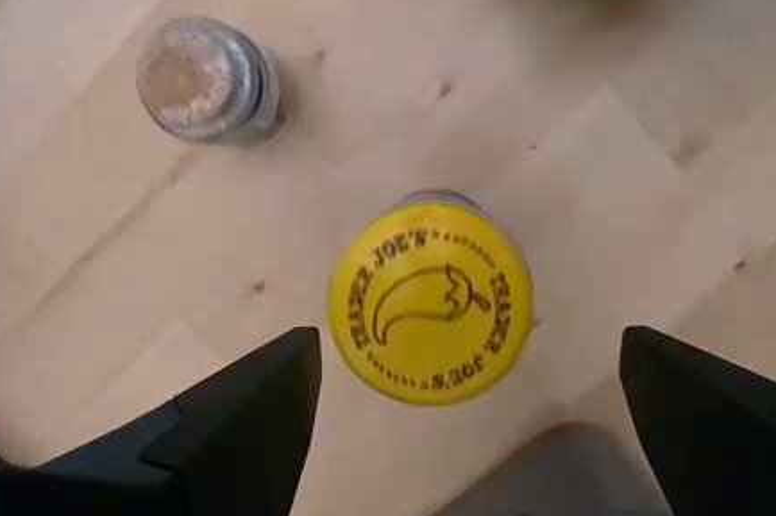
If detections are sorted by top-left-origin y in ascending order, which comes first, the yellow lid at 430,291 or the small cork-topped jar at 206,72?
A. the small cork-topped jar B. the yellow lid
A. the small cork-topped jar

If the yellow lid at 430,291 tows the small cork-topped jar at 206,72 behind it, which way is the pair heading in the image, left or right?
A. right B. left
A. right

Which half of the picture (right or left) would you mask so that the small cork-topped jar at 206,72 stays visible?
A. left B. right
B. right

